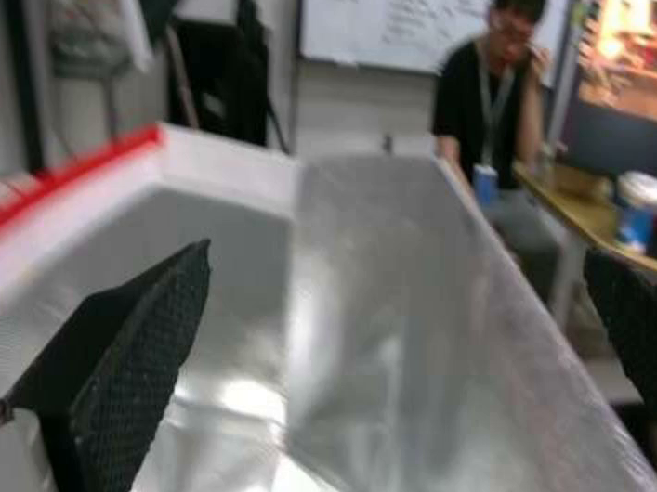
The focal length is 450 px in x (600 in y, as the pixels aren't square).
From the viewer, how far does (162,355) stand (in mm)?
95

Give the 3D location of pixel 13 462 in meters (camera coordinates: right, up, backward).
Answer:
(-0.043, -0.022, -0.064)

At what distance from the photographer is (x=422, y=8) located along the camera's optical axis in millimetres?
2573

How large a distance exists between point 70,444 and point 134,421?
0.055 feet

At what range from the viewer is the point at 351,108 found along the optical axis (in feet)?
9.384

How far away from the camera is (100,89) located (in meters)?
1.622

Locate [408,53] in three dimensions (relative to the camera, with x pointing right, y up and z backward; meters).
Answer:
(0.479, 0.863, -2.637)

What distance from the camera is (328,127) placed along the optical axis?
288.3 centimetres

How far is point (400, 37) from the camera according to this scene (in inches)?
102.67

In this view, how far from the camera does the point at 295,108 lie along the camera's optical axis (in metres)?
2.798

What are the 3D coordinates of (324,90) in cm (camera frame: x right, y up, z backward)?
(-1.9, 72.8, -279.6)

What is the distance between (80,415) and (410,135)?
3028mm

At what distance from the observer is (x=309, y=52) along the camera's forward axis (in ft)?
8.477

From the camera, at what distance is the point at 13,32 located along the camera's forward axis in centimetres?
109.5
